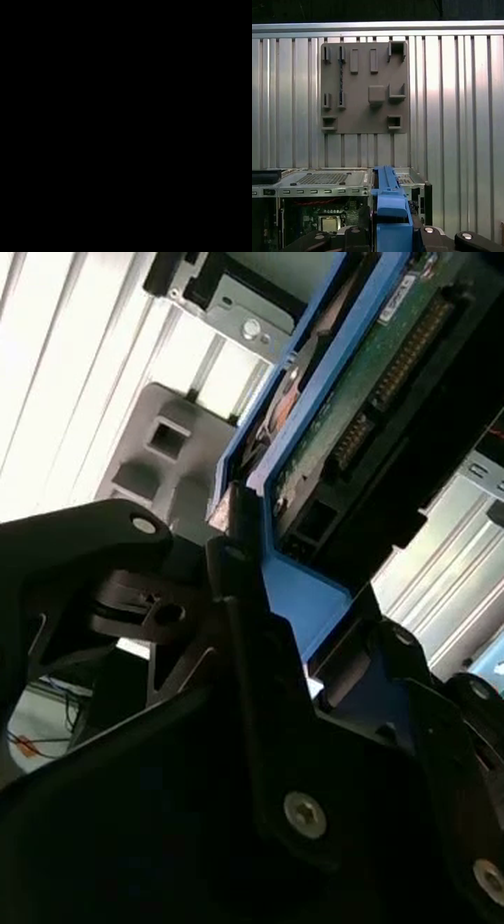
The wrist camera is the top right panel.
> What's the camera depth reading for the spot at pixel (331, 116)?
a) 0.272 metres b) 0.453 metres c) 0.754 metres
b
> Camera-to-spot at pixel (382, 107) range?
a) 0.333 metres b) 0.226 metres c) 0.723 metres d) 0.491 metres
d
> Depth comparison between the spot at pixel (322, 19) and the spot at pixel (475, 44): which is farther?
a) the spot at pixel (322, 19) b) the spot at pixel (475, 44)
a
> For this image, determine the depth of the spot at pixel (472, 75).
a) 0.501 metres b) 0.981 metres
a
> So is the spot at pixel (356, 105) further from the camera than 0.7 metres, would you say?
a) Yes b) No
b
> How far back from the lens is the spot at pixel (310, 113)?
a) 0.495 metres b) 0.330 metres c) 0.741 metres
a
